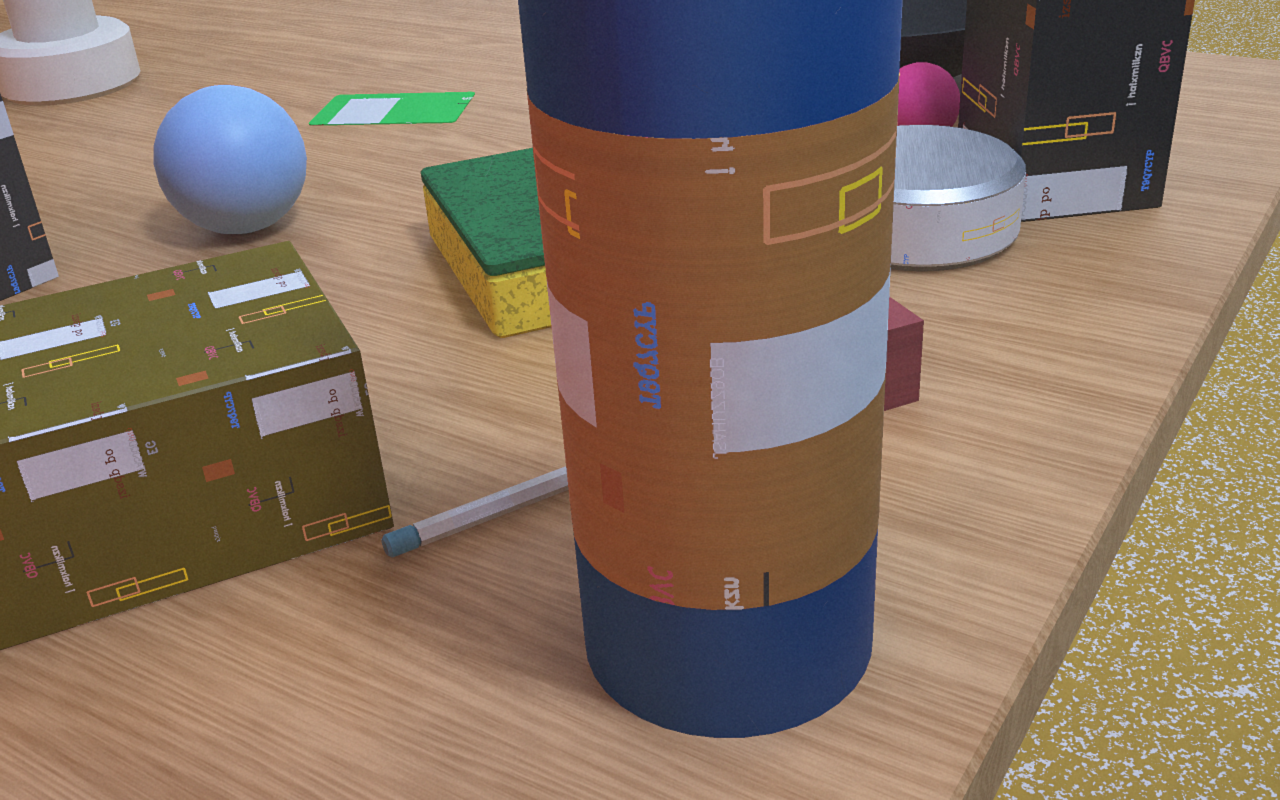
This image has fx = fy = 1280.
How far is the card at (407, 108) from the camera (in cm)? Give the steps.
True span ≈ 8.6 cm
Edge pixels: (321, 110), (465, 107)
Span in the image = √((465 - 321)² + (110 - 107)²) = 144 px
Depth = focal length · true span / span in the image = 1280 · 8.6 / 144 = 76.4 cm
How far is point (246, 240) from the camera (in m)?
0.590
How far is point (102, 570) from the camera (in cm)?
35.4
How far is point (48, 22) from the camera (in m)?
0.782
